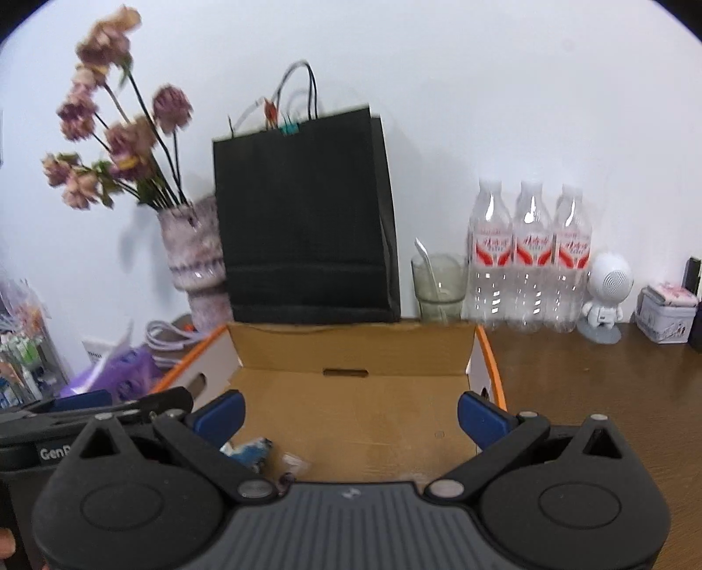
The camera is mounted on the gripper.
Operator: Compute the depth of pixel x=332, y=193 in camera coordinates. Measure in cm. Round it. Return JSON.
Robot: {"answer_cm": 39}
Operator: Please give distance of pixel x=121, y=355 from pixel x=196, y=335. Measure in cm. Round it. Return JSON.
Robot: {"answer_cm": 19}
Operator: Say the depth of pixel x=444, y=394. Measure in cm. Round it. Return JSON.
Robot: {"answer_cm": 35}
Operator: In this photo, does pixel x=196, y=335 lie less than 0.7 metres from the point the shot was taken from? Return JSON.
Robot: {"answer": true}
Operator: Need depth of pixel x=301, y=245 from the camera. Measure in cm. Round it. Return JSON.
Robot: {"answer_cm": 43}
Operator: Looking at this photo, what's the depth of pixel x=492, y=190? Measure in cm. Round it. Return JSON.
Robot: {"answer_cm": 39}
